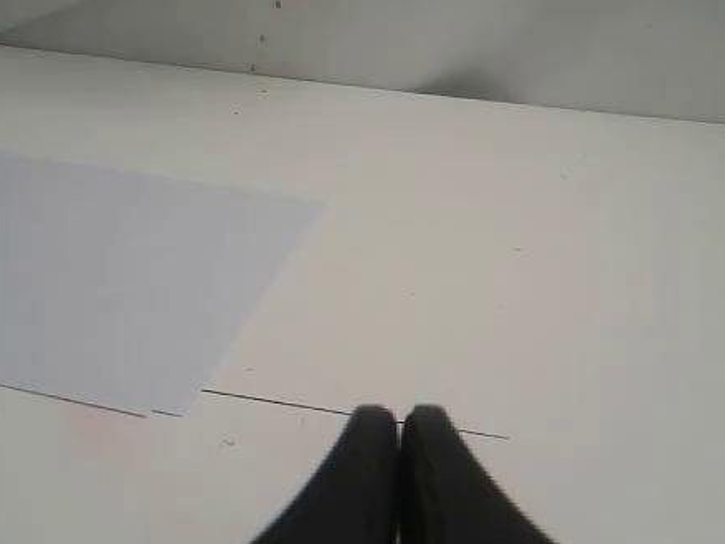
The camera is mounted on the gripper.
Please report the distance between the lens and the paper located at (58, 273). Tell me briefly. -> Approximately 47.0cm.
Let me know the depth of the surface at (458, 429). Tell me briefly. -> 36.8cm, roughly.
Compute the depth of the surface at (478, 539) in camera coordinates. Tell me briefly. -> Depth: 7.8cm.
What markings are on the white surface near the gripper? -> It has thin dark straight lines and a few small reddish specks.
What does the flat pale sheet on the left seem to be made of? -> It seems to be made of paper.
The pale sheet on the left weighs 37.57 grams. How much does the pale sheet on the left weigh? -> The pale sheet on the left weighs 37.57 grams.
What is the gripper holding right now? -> Nothing, as far as can be seen.
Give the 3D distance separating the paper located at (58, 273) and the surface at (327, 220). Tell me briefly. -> Roughly 16.3cm in a straight line.
